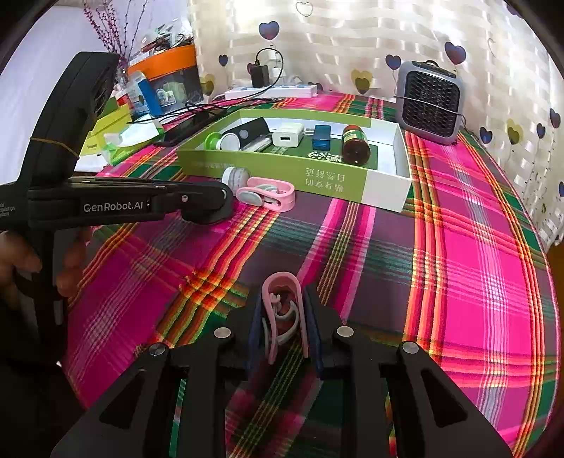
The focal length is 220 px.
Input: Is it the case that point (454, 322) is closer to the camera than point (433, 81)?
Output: Yes
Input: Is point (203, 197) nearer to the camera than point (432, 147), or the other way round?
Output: Point (203, 197)
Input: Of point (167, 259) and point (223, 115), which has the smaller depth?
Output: Point (167, 259)
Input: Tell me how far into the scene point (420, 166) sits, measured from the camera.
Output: 8.5 inches
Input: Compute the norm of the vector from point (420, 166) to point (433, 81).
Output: 6.3 inches
